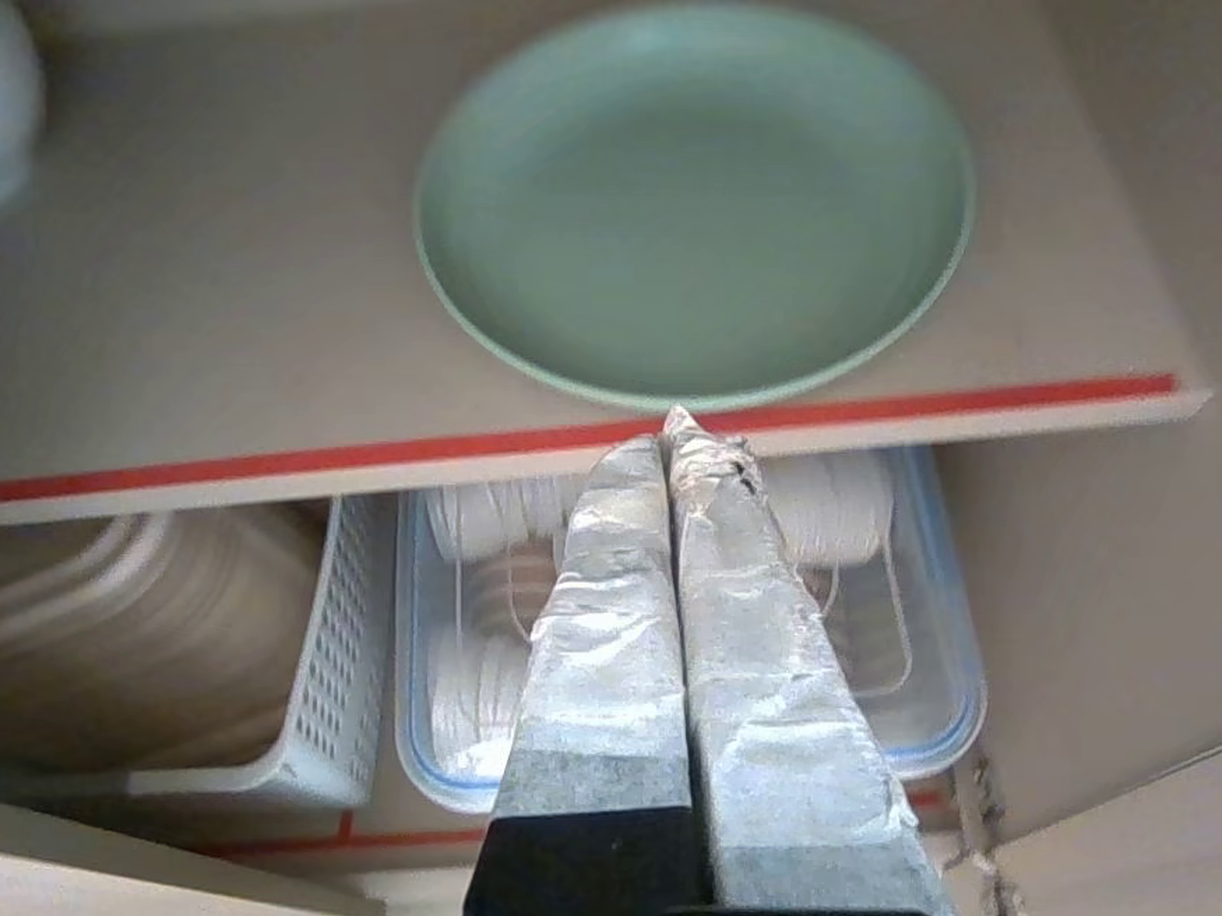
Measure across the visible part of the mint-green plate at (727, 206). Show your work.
Physical size: about 20.5 cm
Endpoints: (416, 206), (972, 206)
Size in the image = 972 - 416 = 556 px
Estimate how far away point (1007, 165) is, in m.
0.357
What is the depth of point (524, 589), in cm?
53.4
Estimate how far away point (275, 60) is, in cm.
42.7
